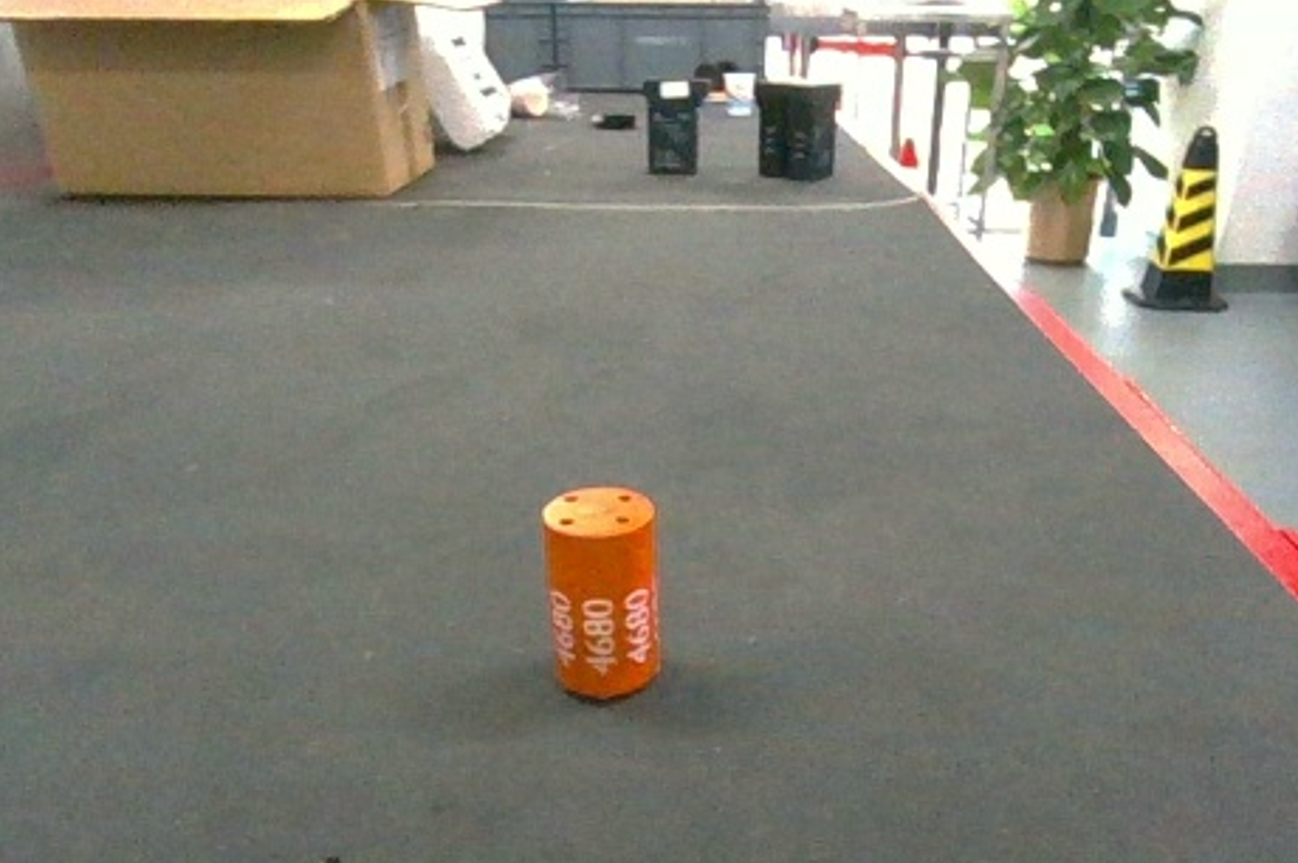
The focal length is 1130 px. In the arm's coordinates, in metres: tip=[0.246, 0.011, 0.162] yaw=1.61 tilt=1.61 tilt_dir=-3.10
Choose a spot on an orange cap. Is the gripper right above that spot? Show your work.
Orange cap: at (605, 590)
Where the gripper would land: below the picture
Error right in the picture ≈ -0.052 m
Error up in the picture ≈ 0.310 m
Picture right, in the arm's axes = (cos(yaw), sin(yaw)) = (cos(1.61), sin(1.61)) = (-0.039, 0.999)
Picture up, in the arm's axes = (-sin(yaw), cos(yaw)) = (-0.999, -0.039)
Move = error right · picture right + error up · picture up = -0.052 · (-0.039, 0.999) + 0.310 · (-0.999, -0.039) = (-0.308, -0.064) m
New position = tip + move = (0.246, 0.011) + (-0.308, -0.064) = (-0.062, -0.053) m
Distance to move = √((-0.308)² + (-0.064)²) = 0.315 m
Lined up (within 0.02 m)? 0.315 ≥ 0.02, so no
